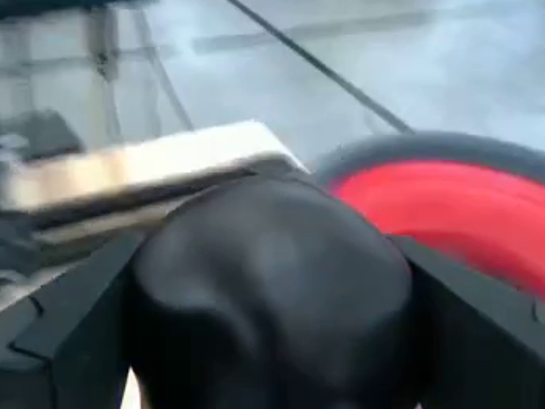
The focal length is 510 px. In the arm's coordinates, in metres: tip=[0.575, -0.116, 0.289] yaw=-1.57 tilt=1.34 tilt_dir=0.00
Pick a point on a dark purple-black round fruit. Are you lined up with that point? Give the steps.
Dark purple-black round fruit: pixel (271, 301)
Spot straight below the gripper: (265, 256)
Gap right in the image ≈ -0.002 m
Gap up in the image ≈ -0.026 m
Image right, in the arm's axes = (cos(yaw), sin(yaw)) = (cos(-1.57), sin(-1.57)) = (0.001, -1.000)
Image up, in the arm's axes = (-sin(yaw), cos(yaw)) = (1.000, 0.001)
Move = gap right × image right + gap up × image up = -0.002 × (0.001, -1.000) + (-0.026) × (1.000, 0.001) = (-0.026, 0.002) m
New position = tip + move = (0.575, -0.116) + (-0.026, 0.002) = (0.549, -0.114) m
Distance to move = √((-0.026)² + 0.002²) = 0.026 m
Lined up (within 0.02 m)? 0.026 ≥ 0.02, so no
